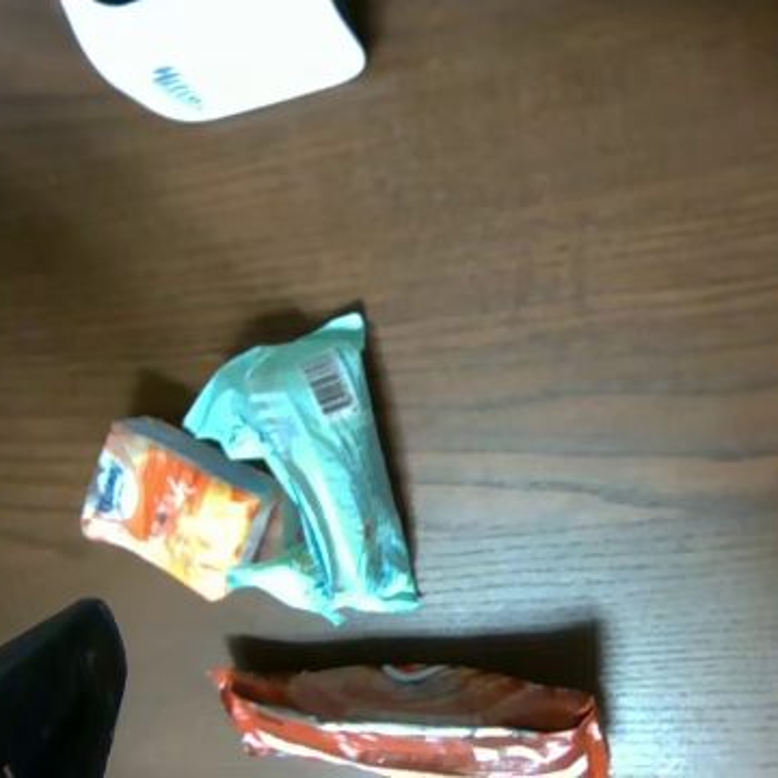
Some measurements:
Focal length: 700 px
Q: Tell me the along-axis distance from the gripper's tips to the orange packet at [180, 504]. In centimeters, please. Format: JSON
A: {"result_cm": 16.5}
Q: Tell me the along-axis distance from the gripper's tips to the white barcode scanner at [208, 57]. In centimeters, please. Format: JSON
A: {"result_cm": 19.8}
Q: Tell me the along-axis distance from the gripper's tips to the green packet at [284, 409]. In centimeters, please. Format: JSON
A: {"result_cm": 16.1}
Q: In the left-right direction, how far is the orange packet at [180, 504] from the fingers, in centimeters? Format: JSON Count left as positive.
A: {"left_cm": 11.2}
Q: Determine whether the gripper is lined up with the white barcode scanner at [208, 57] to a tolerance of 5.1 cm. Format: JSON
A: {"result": false}
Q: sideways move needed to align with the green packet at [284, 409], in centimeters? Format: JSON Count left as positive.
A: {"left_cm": 6.4}
